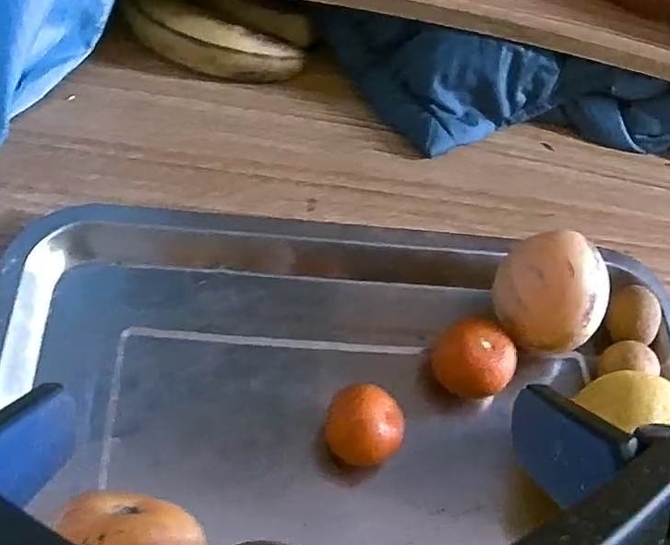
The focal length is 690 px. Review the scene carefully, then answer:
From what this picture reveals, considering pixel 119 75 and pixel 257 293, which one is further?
pixel 119 75

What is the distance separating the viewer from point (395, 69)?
1.145 feet

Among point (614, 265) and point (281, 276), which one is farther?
point (614, 265)

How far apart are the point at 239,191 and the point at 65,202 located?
7.9 cm

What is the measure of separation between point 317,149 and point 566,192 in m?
0.138

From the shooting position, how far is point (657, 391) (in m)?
0.241

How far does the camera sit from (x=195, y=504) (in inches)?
8.82

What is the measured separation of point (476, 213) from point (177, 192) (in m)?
0.144

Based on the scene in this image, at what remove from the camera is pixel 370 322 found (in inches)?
11.02

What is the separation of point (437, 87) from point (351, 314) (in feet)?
0.447

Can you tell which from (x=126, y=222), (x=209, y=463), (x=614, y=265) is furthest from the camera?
(x=614, y=265)

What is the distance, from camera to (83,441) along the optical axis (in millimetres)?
225

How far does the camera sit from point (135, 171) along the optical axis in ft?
0.978

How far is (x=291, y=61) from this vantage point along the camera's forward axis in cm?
34.0

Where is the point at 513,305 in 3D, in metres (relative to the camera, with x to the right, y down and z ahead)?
(0.075, 0.014, 0.279)

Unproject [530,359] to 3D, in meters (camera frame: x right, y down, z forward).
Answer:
(0.085, 0.039, 0.289)

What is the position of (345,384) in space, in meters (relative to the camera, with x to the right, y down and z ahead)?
(0.004, 0.044, 0.263)

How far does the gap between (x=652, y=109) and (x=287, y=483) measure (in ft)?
1.008

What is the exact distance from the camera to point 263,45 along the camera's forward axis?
331 mm

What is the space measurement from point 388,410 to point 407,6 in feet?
0.642

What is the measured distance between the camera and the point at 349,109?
0.351 m

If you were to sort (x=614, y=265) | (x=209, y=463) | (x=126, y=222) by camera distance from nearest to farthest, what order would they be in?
1. (x=209, y=463)
2. (x=126, y=222)
3. (x=614, y=265)

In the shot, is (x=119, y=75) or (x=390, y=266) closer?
(x=390, y=266)
